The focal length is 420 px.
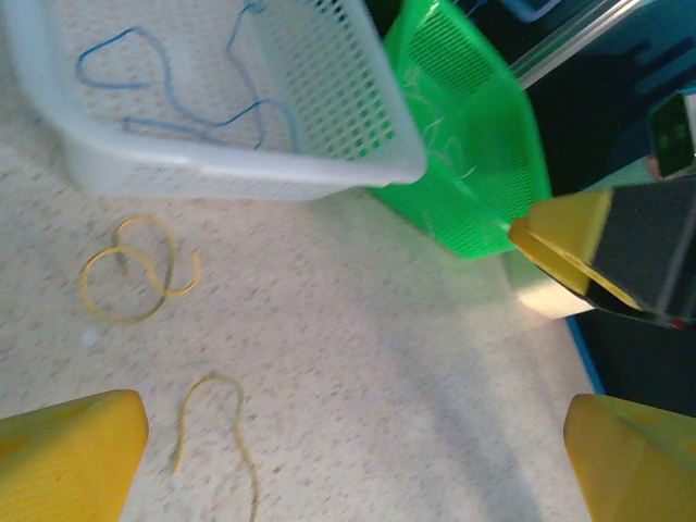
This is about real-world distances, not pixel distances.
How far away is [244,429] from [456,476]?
0.677 feet

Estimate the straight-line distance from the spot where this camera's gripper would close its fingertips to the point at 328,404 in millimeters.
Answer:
232

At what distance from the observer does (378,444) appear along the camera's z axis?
328 millimetres

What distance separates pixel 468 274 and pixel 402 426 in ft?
0.753

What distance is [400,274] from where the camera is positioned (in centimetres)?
43.2

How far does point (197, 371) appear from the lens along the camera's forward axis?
0.261 meters

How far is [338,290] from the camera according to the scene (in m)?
0.367

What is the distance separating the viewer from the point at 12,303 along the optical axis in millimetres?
215

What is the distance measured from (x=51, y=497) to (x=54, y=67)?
0.559 ft

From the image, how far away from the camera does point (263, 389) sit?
0.285 meters

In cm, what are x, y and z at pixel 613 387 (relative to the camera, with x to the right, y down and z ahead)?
(41.5, 19.9, 65.4)

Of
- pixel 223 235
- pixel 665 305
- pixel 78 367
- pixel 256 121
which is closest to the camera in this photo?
pixel 665 305

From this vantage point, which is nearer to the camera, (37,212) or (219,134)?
(37,212)

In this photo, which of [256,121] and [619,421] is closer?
[619,421]

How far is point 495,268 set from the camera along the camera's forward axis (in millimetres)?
571

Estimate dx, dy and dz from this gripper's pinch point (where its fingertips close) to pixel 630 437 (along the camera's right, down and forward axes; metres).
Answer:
(0.048, -0.003, -0.020)

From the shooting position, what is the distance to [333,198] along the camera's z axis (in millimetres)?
413

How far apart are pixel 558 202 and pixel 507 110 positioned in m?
0.519

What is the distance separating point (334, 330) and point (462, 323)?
0.607 ft

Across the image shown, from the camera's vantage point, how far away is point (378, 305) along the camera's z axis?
1.288 ft

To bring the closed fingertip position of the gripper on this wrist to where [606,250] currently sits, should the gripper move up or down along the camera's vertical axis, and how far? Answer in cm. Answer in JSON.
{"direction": "up", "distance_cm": 3.8}

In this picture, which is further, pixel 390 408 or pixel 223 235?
pixel 390 408

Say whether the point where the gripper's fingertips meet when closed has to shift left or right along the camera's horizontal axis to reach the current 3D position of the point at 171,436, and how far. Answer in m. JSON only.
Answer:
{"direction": "left", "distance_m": 0.101}

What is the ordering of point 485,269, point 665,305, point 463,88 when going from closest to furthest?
point 665,305 < point 485,269 < point 463,88

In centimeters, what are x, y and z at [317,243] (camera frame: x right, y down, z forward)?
(-2.7, -1.5, 37.3)

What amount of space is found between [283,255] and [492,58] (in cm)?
50.1

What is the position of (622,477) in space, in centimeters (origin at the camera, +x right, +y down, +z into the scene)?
(4.9, 3.9, 7.5)
